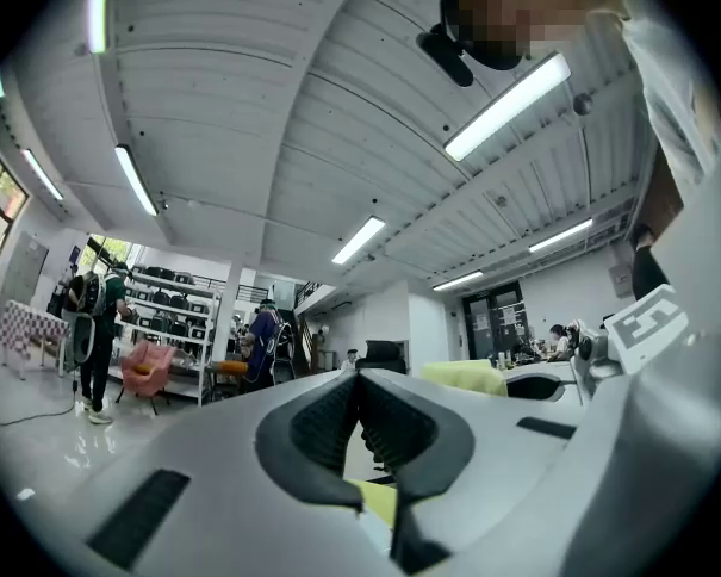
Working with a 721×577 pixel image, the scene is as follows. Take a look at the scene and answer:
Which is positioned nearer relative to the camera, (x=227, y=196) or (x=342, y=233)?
(x=227, y=196)

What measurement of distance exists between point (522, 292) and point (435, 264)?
285.8 cm

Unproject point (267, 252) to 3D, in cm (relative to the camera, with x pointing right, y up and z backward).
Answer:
(-185.8, 72.4, -331.3)

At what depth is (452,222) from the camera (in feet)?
8.113

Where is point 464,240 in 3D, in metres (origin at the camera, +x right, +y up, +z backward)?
(1.839, 0.845, -2.895)

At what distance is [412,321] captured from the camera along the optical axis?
3.972 m

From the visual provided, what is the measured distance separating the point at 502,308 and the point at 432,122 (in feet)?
16.780

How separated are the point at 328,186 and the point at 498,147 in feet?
6.316

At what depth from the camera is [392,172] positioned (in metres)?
1.745

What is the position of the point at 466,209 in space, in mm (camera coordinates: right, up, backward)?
(1488, 1097, -2195)

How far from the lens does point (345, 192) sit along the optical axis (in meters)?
2.026

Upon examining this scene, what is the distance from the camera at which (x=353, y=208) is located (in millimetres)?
2284

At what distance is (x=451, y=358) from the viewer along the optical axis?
4.337m

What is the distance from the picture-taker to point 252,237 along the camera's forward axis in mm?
2796

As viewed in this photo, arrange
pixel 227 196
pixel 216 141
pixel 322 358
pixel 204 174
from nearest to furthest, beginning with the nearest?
pixel 216 141
pixel 204 174
pixel 227 196
pixel 322 358

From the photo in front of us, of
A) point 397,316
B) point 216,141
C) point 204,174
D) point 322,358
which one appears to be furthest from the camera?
point 322,358

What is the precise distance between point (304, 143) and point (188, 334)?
316.9 centimetres

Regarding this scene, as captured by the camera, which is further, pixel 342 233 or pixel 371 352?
pixel 342 233

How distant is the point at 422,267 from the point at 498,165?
2.639 metres

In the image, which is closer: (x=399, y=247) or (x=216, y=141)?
(x=216, y=141)

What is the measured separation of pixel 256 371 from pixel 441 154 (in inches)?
115.53

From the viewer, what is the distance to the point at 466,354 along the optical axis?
4.818 metres

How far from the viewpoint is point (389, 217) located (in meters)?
2.455
